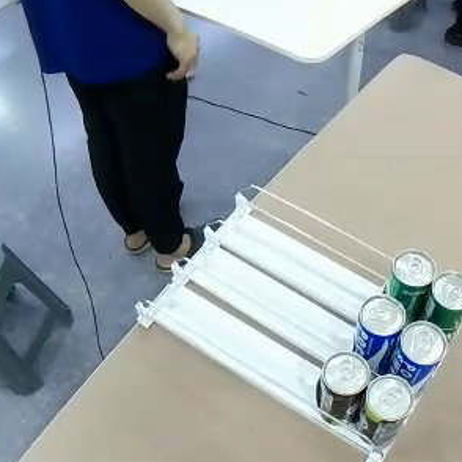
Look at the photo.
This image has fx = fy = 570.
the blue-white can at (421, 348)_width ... 48 mm
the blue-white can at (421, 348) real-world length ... 69 mm
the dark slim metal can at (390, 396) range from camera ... 594 mm
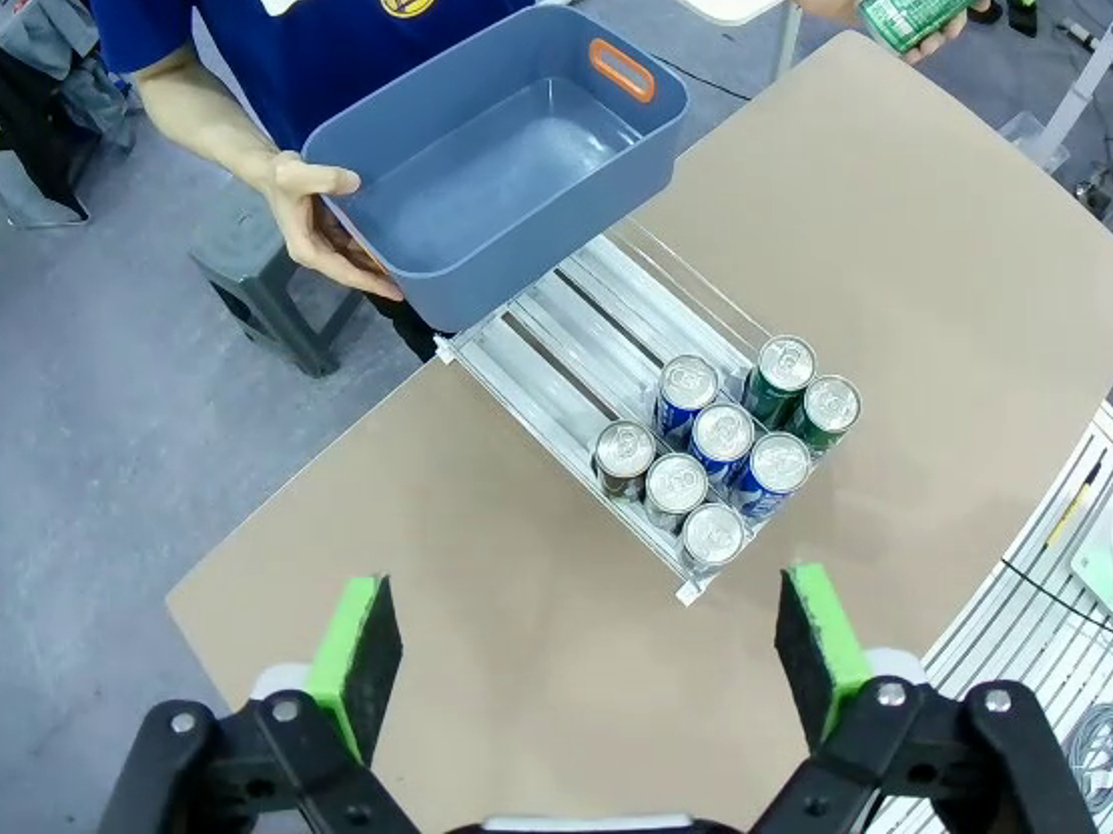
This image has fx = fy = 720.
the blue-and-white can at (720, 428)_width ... 52 mm
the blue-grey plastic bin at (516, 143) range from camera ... 649 mm
